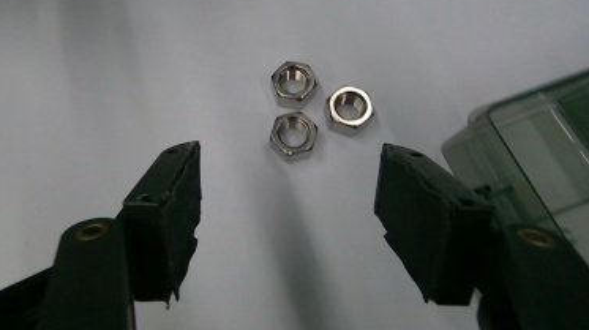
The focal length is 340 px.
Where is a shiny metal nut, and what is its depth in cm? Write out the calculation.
Pixel: (349, 98)
Opposite edges: (341, 133), (355, 88)
Size in the image = √((355 - 341)² + (133 - 88)²) = 47 px
True size ≈ 2.4 cm
Depth = focal length · true size / size in the image = 340 · 2.4 / 47 = 17.4 cm
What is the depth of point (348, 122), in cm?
16.4
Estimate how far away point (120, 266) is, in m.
0.057
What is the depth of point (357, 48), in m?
0.188
